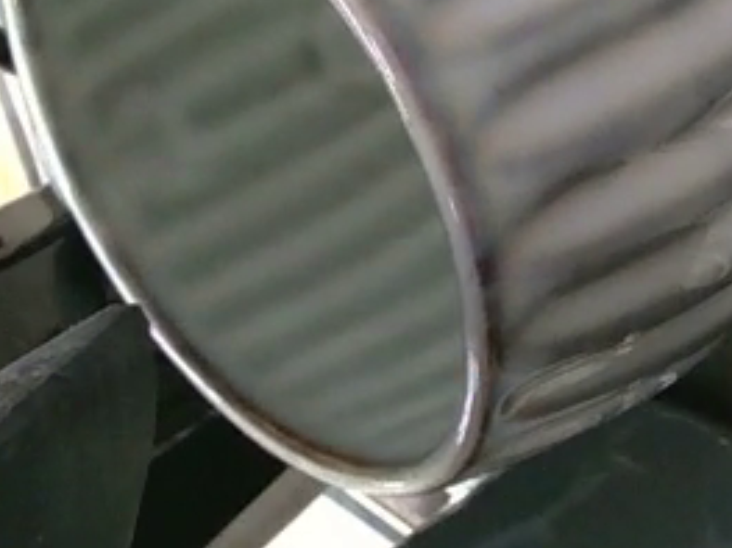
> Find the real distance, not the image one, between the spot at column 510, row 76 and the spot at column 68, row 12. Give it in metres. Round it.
Close to 0.07m.
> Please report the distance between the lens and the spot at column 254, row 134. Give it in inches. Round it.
It's about 7in away.
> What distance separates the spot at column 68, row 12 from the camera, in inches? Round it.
It's about 6in away.
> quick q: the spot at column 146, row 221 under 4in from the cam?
No
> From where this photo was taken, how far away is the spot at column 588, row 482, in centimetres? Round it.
20cm.
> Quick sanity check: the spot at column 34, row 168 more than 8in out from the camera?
Yes
